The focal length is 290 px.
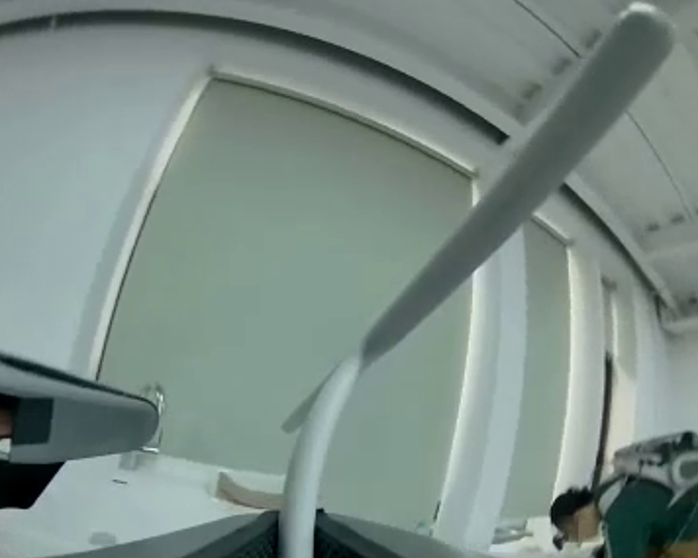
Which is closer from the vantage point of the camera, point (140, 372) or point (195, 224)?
point (140, 372)

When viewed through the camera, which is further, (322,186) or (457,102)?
(457,102)

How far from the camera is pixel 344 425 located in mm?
1053

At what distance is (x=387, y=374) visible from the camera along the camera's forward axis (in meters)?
1.188

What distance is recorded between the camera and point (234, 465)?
84.7 cm

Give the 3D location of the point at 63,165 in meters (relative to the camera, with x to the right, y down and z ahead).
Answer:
(-0.937, -0.466, 0.756)

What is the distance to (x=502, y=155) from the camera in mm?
1691

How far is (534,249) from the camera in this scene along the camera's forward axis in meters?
1.832

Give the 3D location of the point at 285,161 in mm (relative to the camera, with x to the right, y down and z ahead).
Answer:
(-264, -525, 1297)

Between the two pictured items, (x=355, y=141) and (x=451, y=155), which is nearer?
(x=355, y=141)

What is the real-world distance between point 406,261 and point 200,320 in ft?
3.016

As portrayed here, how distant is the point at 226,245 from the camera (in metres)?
1.080

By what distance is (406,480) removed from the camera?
3.538 feet

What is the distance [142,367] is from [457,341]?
1345mm

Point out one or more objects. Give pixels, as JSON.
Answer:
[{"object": "blade", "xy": [532, 149]}]

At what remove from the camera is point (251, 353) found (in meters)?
1.000

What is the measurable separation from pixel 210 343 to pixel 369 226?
0.842 m

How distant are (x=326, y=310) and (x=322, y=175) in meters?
0.618
